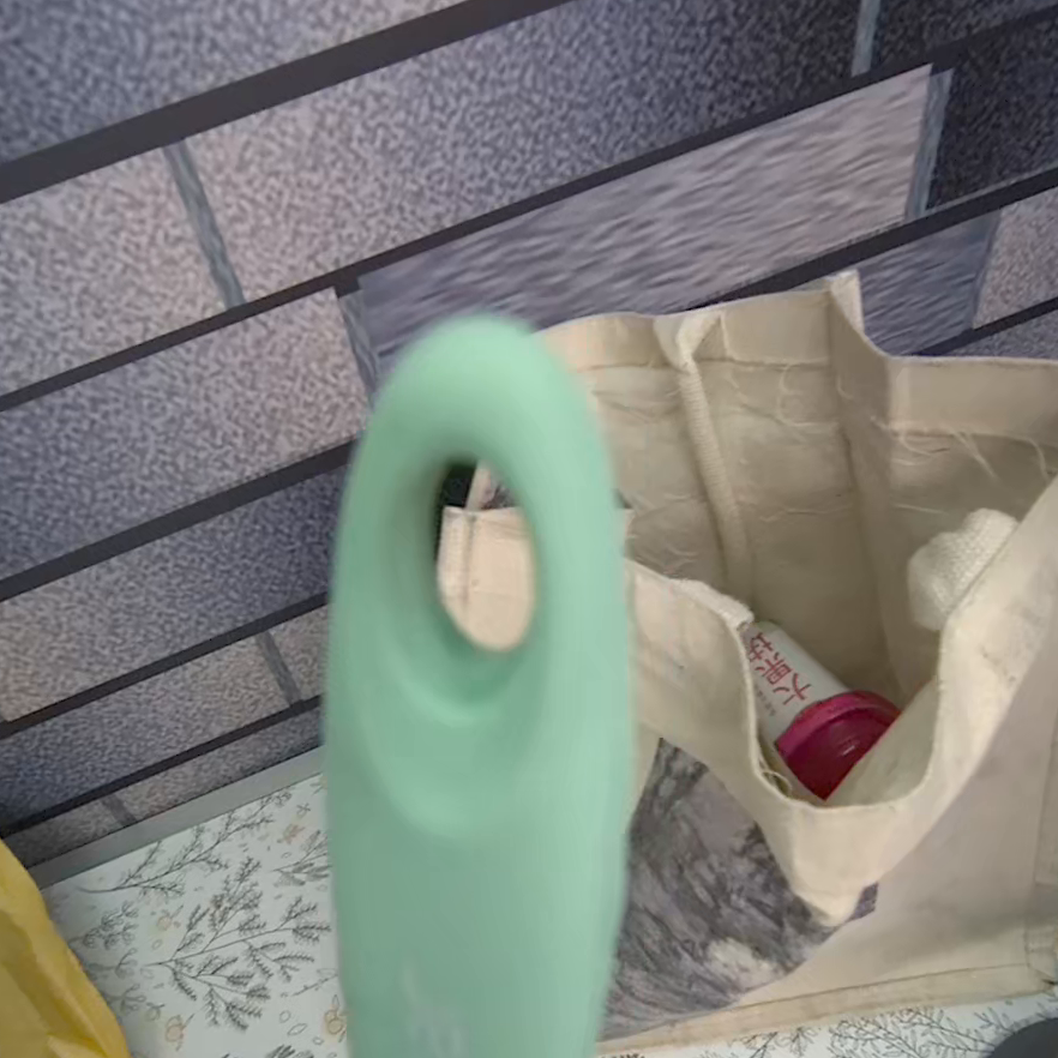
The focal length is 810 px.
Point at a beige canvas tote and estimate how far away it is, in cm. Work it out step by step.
Location: (805, 455)
Edges: (857, 285), (918, 1003)
Span in pixels = √((918 − 857)² + (1003 − 285)²) = 721 px
True span ≈ 32.6 cm
Depth = focal length × true span / span in pixels = 810 × 32.6 / 721 = 36.6 cm
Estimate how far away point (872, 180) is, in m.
0.475
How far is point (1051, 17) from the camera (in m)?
0.446
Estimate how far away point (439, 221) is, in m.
0.408
